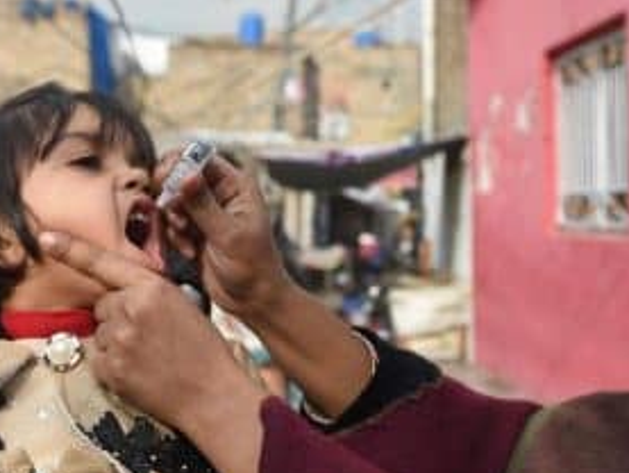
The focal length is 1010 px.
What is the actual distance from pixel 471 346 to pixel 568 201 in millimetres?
3134

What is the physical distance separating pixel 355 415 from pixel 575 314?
21.0ft

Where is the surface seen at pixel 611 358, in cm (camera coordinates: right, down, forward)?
(202, 83, 700)

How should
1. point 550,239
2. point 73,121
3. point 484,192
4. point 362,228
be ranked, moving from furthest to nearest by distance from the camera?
point 362,228 > point 484,192 > point 550,239 > point 73,121

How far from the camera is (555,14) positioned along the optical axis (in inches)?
313

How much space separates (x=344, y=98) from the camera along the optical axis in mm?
28956

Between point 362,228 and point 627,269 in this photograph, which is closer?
point 627,269

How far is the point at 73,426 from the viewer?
134 cm

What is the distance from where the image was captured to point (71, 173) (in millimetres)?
1535

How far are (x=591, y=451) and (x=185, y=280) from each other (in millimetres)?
672

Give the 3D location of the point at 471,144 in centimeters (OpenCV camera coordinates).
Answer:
(163, -95, 1077)

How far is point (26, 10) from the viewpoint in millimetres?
11638

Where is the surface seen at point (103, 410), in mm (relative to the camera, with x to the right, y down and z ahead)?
(-296, 243, 1397)

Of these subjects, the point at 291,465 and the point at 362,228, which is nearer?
the point at 291,465

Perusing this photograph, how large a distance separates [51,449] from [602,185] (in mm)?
6539

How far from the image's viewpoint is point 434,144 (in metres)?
11.4

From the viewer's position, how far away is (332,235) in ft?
74.9

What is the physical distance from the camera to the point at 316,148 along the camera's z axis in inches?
567

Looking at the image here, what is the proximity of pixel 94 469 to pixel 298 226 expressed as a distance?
20.4m

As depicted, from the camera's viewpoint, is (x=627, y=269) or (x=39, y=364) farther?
(x=627, y=269)

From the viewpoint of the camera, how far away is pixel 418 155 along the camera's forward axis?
1181 centimetres

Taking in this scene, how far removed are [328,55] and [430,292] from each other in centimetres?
1747

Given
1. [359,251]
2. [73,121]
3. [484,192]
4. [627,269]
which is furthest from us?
[359,251]
